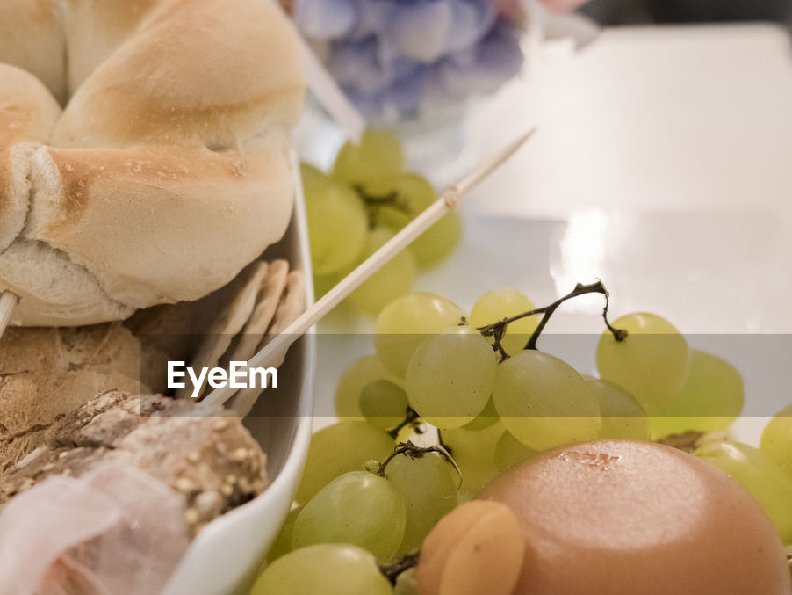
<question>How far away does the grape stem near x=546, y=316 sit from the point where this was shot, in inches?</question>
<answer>Roughly 9.2 inches.</answer>
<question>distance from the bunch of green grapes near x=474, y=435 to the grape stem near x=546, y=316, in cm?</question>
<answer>Somewhere around 2.8 centimetres.</answer>
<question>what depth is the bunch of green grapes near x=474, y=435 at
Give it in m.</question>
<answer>I'd say 0.247 metres.</answer>
